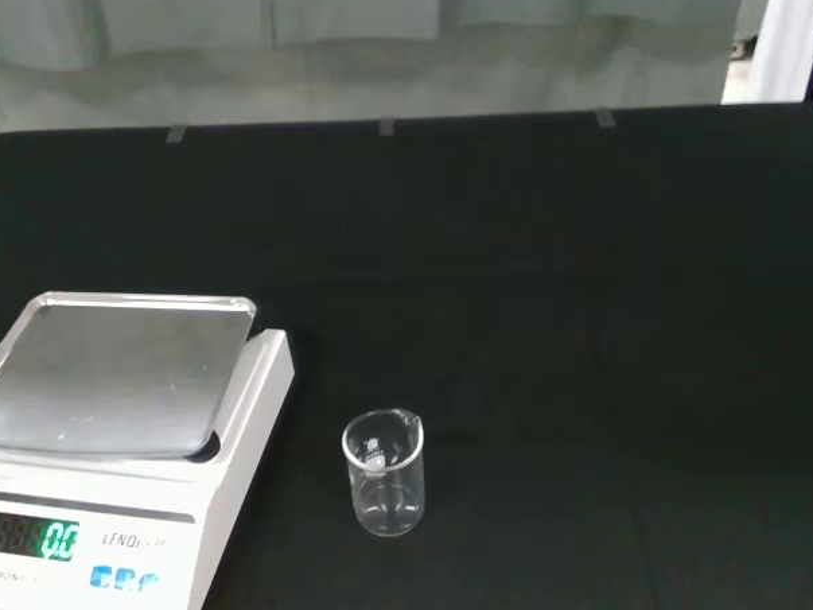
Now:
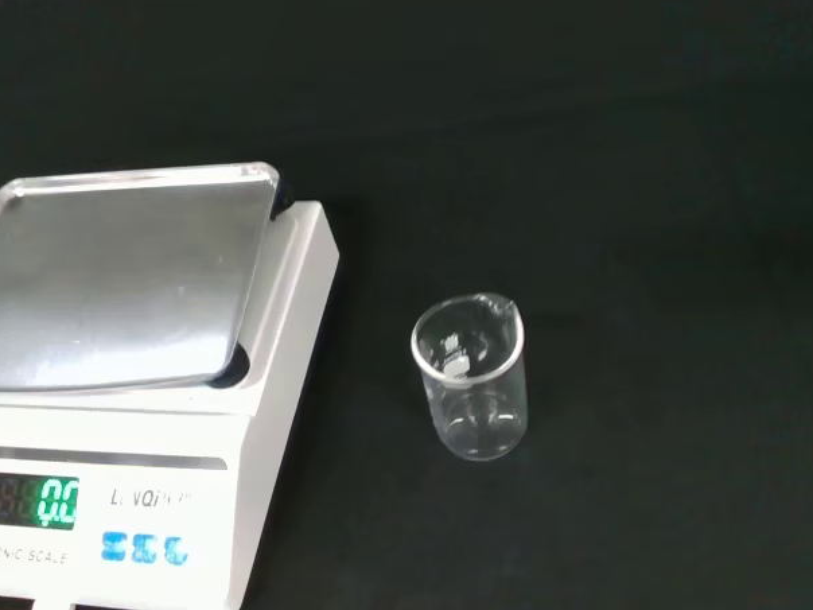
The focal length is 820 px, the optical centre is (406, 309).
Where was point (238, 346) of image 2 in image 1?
[214, 433]
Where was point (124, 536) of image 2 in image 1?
[110, 569]
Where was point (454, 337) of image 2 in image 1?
[374, 440]
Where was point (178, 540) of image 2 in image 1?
[152, 576]
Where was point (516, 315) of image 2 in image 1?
[419, 426]
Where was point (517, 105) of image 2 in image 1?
[442, 271]
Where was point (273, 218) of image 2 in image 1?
[249, 340]
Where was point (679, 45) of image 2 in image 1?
[567, 239]
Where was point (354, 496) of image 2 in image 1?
[287, 556]
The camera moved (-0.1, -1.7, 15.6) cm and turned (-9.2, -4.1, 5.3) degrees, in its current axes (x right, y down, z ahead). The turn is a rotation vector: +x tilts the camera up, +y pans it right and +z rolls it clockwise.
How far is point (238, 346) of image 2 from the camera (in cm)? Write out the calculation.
Same point in image 1: (214, 433)
Lens distortion: small
With the camera's turn undone = (214, 433) rotated by (9.2, 4.1, -5.3) degrees = (283, 314)
Parallax in x = 283 - 238 = 45 px
Pixels from centre = 283 - 406 = -123 px
Depth = (focal length · move right - pixels from centre · move ahead) / parallax = (820 · (-0.1) - (-123) · 15.6) / 45 = (-82 - (-1918.8)) / 45 = 1836.8 / 45 = 40.8 cm
